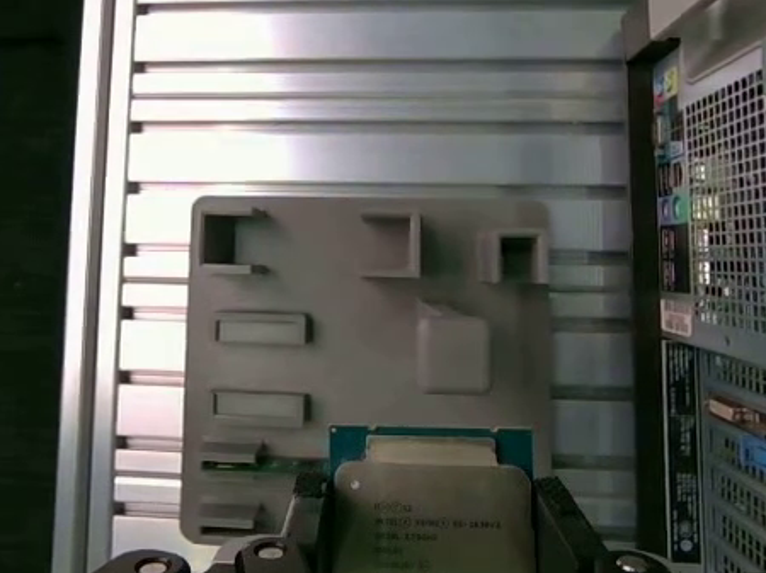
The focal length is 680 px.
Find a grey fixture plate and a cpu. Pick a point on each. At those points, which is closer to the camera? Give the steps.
Grey fixture plate: pixel (360, 315), depth ~ 40.4 cm
Cpu: pixel (428, 526), depth ~ 14.0 cm
Depths: 14.0 < 40.4
Answer: cpu
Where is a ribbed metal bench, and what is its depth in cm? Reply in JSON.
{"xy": [377, 24], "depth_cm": 43.0}
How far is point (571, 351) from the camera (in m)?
0.40
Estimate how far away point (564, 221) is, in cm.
40.6
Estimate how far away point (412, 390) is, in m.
0.40
